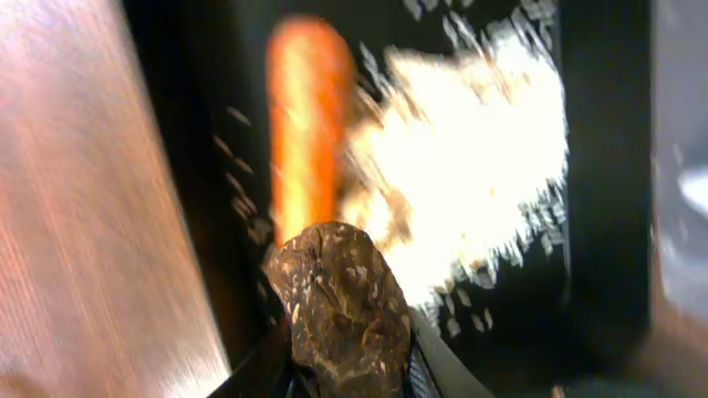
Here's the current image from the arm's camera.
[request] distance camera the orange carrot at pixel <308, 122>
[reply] The orange carrot at pixel <308, 122> sits about 15.3 cm away.
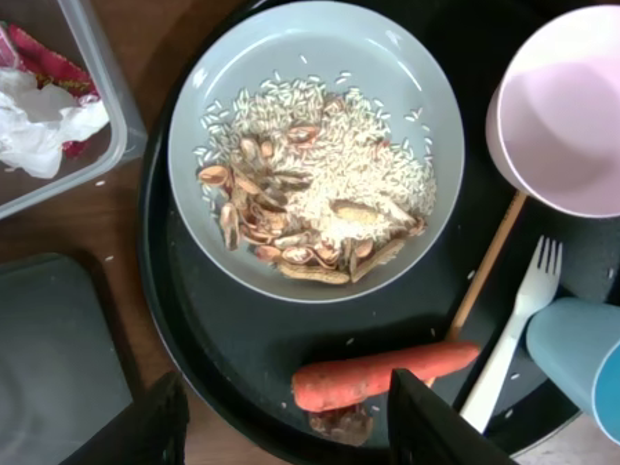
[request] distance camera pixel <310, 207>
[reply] Pixel <310, 207> sits about 28.4 cm away.
